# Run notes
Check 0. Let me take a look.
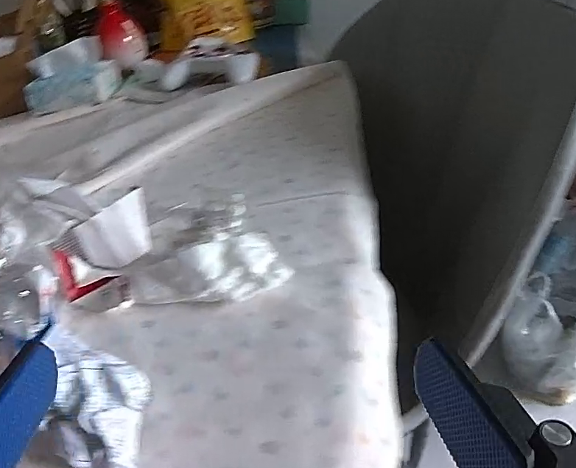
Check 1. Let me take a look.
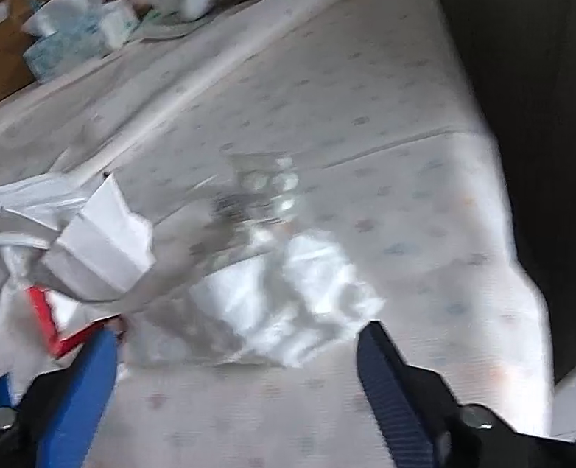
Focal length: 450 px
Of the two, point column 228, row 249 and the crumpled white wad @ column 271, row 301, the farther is point column 228, row 249.
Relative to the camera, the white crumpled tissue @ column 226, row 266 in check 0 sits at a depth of 30.9 cm.
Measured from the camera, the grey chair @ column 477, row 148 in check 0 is 50.0 cm away.
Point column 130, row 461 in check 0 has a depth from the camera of 19.7 cm.
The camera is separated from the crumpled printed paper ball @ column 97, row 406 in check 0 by 19.5 cm.
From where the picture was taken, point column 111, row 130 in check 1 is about 35.3 cm away.
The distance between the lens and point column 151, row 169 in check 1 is 30.6 cm.
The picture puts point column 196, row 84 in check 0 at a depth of 65.5 cm.
